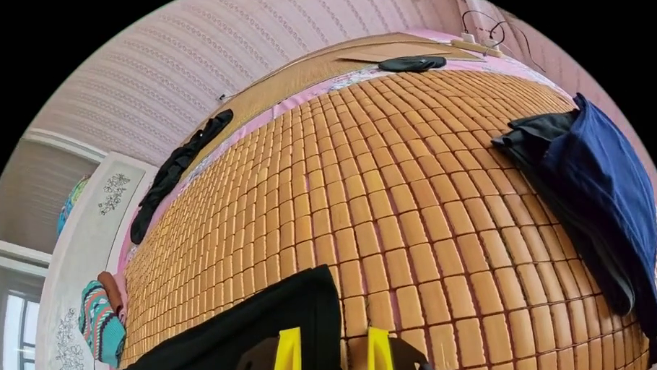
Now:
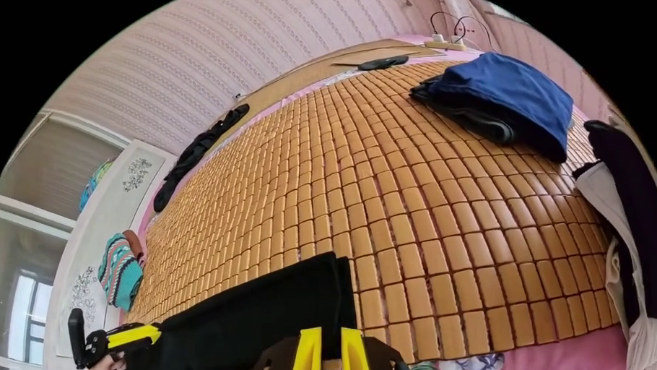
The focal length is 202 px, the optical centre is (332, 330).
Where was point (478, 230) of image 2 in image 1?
out of view
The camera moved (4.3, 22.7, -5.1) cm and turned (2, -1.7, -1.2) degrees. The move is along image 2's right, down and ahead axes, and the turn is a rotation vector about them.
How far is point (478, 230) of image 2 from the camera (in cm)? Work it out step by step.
Match in image 1: out of view, so can't triangulate
Estimated depth: about 14.3 cm
